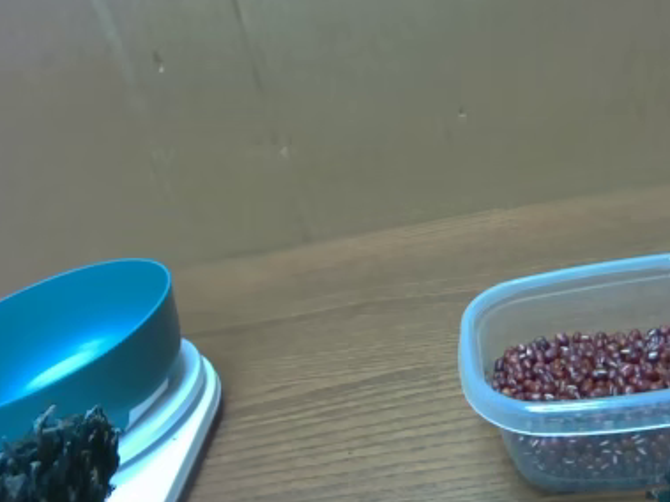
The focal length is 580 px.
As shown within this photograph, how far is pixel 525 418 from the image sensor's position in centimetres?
24.7

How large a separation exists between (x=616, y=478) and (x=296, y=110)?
1.478 ft

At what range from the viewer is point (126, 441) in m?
0.367

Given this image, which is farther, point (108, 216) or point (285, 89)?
point (108, 216)

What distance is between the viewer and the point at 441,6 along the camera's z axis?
1.713 ft

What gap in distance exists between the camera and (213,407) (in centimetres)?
40.7

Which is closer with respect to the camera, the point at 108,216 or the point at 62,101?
the point at 62,101

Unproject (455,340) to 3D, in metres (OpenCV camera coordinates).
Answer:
(0.091, 0.067, 0.426)

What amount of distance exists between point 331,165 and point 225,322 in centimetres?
19.6

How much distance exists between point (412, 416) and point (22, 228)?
561 mm

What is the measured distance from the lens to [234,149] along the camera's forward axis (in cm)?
62.5

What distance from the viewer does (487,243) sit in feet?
1.795

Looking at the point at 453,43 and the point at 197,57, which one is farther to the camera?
the point at 197,57

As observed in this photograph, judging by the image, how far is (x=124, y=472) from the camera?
36.2 centimetres

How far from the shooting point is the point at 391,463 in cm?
33.8

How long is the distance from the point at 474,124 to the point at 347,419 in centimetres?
33.0

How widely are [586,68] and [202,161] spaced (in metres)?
0.407

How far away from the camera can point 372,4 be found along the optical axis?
53.3 centimetres

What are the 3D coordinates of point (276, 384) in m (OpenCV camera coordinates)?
(-0.042, 0.099, 0.440)

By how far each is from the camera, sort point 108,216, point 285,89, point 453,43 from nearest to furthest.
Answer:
point 453,43
point 285,89
point 108,216

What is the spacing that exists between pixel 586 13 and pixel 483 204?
0.211 metres

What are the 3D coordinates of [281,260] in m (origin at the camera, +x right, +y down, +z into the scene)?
(-0.055, 0.010, 0.638)

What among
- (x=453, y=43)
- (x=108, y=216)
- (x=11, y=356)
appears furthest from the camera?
(x=108, y=216)
